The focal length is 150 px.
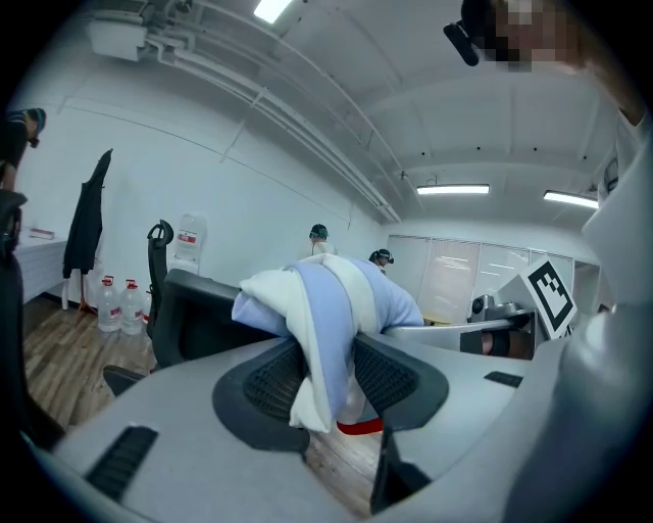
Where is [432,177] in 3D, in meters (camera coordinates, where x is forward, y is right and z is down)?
(2.526, 2.115, -1.656)

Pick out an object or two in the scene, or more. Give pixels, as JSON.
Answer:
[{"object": "clothing", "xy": [328, 307]}]

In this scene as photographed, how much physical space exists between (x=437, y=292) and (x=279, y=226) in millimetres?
3054

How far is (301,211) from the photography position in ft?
7.123

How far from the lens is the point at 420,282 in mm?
2853

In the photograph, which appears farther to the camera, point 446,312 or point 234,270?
point 446,312

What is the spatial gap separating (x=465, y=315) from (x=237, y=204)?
3.952m

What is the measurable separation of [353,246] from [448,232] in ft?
6.547

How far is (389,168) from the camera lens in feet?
8.930

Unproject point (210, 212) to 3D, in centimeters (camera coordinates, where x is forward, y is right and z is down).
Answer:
(137.6, -122.8, -49.6)

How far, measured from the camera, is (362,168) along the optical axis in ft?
8.830

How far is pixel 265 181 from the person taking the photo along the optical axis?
173.6 cm

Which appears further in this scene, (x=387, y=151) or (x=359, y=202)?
(x=359, y=202)

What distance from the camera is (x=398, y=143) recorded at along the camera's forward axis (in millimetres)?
2173

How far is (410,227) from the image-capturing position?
319.1cm

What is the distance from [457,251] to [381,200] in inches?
71.05

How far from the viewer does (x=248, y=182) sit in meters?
1.593

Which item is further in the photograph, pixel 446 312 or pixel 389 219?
pixel 389 219
